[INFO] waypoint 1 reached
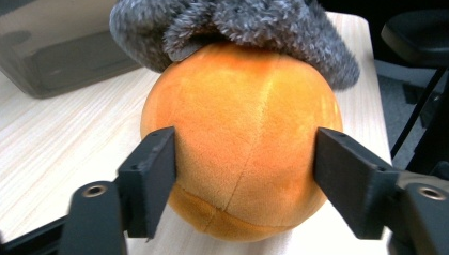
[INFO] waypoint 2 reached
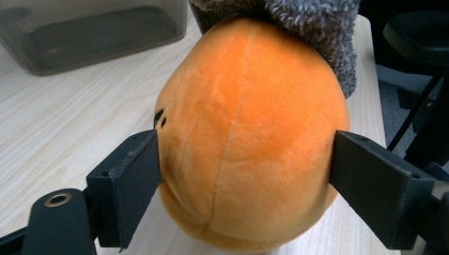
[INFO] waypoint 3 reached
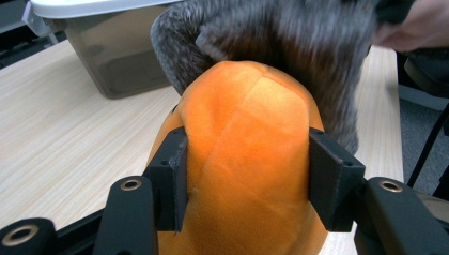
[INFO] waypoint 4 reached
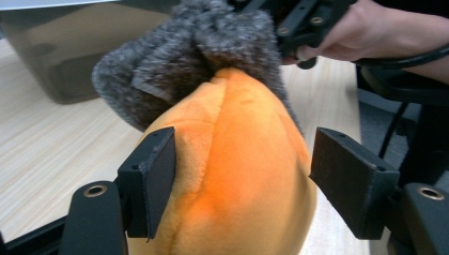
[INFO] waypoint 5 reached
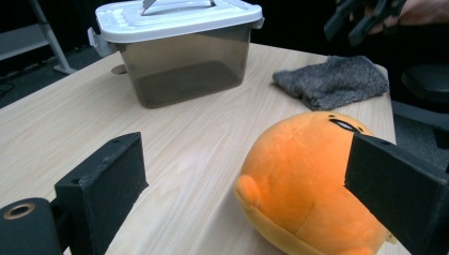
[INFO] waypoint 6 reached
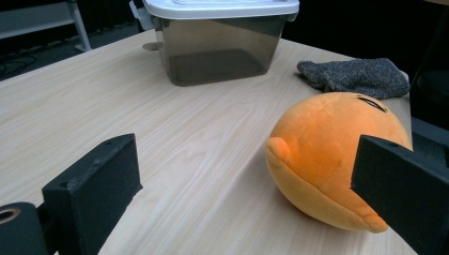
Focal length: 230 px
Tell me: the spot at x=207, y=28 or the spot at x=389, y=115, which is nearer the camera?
spot at x=389, y=115
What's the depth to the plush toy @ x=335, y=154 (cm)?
17.8
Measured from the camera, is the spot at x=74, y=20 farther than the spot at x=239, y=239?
Yes.
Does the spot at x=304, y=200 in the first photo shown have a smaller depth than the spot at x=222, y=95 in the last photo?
Yes.
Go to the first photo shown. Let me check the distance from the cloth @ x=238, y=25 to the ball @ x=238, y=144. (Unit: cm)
4.6
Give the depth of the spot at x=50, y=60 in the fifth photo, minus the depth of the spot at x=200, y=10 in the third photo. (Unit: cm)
189.8
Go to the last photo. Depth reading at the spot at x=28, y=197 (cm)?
22.8
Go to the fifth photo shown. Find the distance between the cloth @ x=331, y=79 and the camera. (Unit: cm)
38.8
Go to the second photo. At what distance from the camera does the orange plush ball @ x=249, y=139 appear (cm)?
8.0
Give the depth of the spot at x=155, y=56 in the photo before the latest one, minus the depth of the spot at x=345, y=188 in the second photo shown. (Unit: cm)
23.9
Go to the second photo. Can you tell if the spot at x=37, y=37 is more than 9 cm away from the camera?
Yes.
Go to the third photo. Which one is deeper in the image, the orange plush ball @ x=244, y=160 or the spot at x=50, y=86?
spot at x=50, y=86
